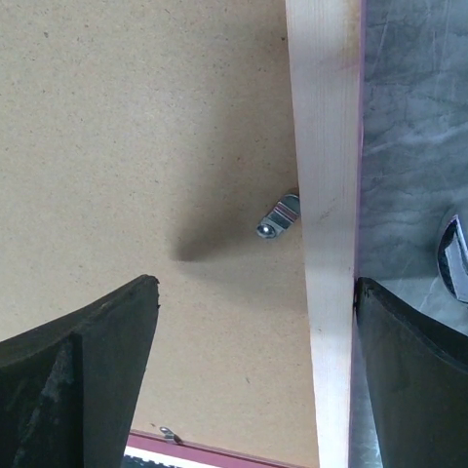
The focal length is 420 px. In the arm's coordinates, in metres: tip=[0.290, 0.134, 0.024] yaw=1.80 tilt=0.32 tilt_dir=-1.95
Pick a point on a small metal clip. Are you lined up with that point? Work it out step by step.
Small metal clip: at (285, 214)
Going straight down, the gripper lands at: (267, 255)
Error right in the picture ~ 0.007 m
Error up in the picture ~ 0.021 m
Picture right, in the arm's axes = (cos(yaw), sin(yaw)) = (cos(1.80), sin(1.80)) = (-0.227, 0.974)
Picture up, in the arm's axes = (-sin(yaw), cos(yaw)) = (-0.974, -0.227)
Move = error right * picture right + error up * picture up = 0.007 * (-0.227, 0.974) + 0.021 * (-0.974, -0.227) = (-0.022, 0.002) m
New position = tip + move = (0.290, 0.134) + (-0.022, 0.002) = (0.268, 0.136) m
Distance to move = sqrt((-0.022)**2 + 0.002**2) = 0.022 m
Lined up (within 0.02 m)? 0.022 >= 0.02, so no
